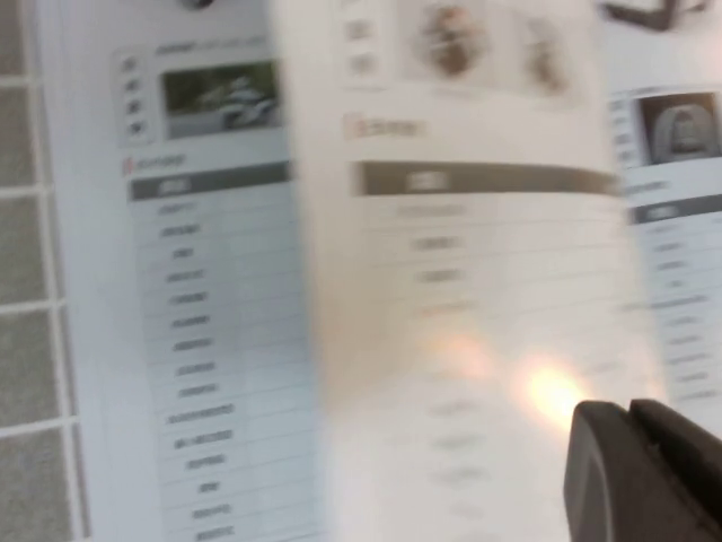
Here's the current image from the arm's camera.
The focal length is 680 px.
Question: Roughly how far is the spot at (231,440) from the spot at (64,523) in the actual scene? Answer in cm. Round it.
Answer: 6 cm.

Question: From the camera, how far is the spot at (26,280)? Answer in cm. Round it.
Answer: 24 cm.

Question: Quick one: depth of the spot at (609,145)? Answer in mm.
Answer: 302 mm.

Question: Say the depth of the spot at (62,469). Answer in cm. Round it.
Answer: 23 cm.

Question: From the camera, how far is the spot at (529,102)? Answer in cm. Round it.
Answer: 28 cm.

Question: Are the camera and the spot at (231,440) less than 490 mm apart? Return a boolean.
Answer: True

